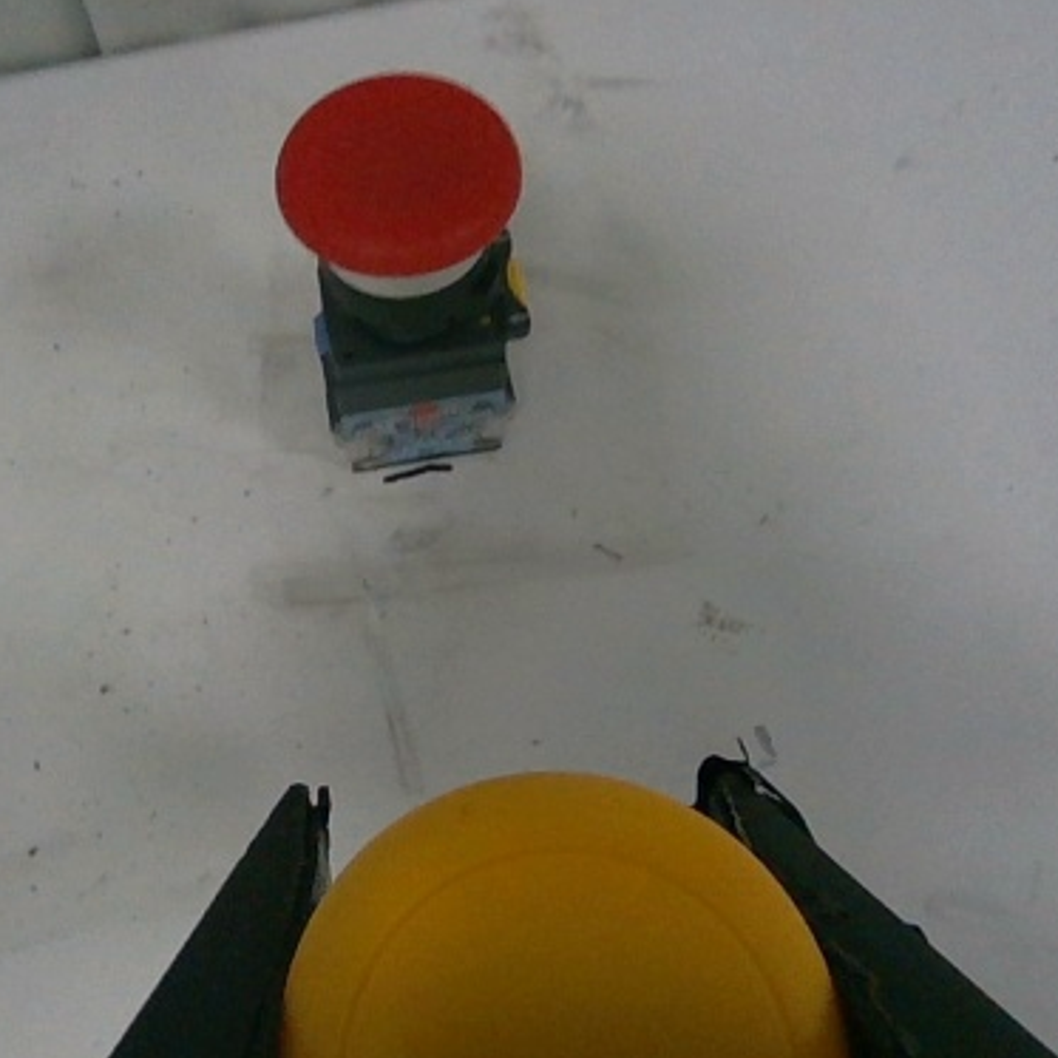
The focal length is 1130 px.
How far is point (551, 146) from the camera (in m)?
0.269
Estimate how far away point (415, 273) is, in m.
0.178
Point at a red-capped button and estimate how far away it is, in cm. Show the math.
Position in the image: (395, 177)
Endpoints: (276, 175), (520, 175)
Span in pixels = 520 − 276 = 244 px
Physical span ≈ 3.9 cm
Distance = focal length × physical span ÷ span in pixels = 1130 × 3.9 ÷ 244 = 18.1 cm
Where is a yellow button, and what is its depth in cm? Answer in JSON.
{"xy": [560, 999], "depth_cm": 7.0}
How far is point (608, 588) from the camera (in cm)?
22.7
